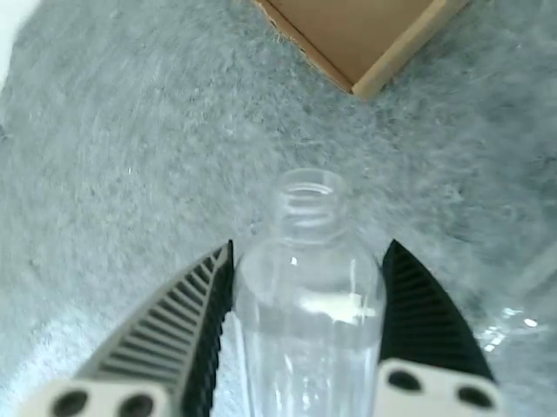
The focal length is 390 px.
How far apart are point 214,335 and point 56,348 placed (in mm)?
427

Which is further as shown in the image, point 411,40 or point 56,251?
point 56,251

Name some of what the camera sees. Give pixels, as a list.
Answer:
- open bottle [306,304]

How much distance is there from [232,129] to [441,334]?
0.870 feet

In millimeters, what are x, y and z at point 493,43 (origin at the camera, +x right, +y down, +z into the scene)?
(125, -96, 226)

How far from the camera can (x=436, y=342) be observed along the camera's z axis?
88 mm

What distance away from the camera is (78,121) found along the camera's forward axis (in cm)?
39.1

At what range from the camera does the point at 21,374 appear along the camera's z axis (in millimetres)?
470

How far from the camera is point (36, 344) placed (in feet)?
1.483

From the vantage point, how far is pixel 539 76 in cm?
21.8

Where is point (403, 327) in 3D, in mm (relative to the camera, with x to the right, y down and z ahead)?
(30, 28, 94)

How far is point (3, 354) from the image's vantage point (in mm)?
476

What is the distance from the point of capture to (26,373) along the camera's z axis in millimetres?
466

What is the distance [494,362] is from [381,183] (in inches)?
5.24

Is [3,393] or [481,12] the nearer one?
[481,12]

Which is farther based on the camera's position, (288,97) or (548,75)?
(288,97)

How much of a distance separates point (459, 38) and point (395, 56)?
4.0cm

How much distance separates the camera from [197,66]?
13.12 inches
